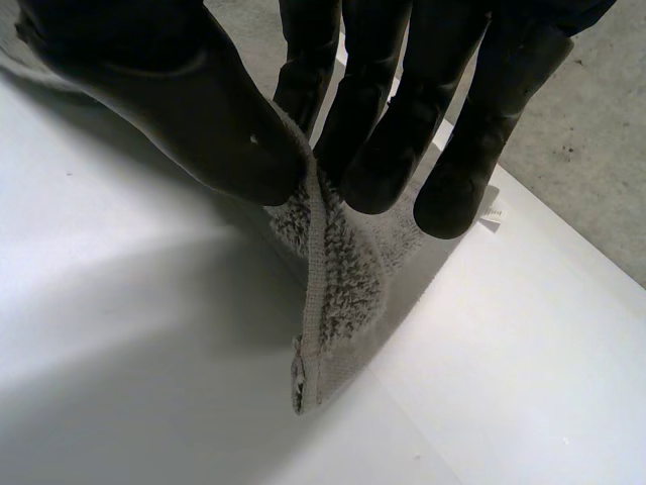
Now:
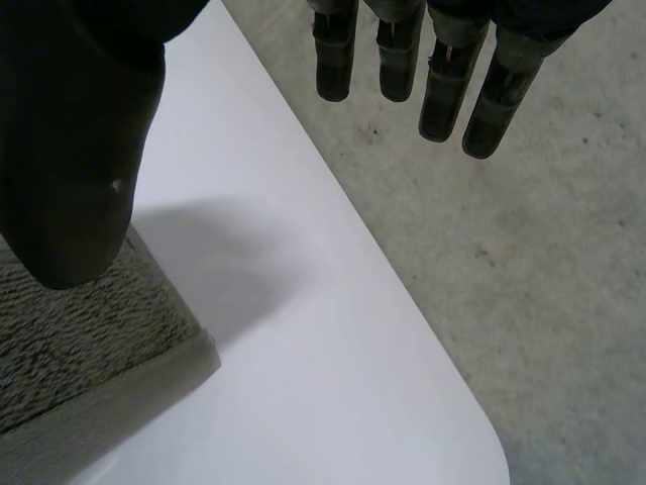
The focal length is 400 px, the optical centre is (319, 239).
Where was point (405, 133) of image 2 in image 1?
[603, 144]
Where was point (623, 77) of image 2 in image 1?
out of view
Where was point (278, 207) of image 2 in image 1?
[526, 229]
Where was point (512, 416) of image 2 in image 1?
out of view
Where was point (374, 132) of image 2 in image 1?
[570, 151]
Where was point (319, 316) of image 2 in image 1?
[598, 307]
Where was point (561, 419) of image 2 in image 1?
out of view
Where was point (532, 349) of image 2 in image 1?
out of view
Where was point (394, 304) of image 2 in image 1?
[641, 299]
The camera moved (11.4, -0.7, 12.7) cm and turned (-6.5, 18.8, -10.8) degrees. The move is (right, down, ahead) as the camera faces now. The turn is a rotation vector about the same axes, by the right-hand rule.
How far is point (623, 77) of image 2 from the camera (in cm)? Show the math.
Same point in image 1: out of view, so can't triangulate
Depth ≈ 40.2 cm
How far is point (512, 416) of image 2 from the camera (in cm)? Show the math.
Same point in image 1: out of view, so can't triangulate
Depth ≈ 51.4 cm
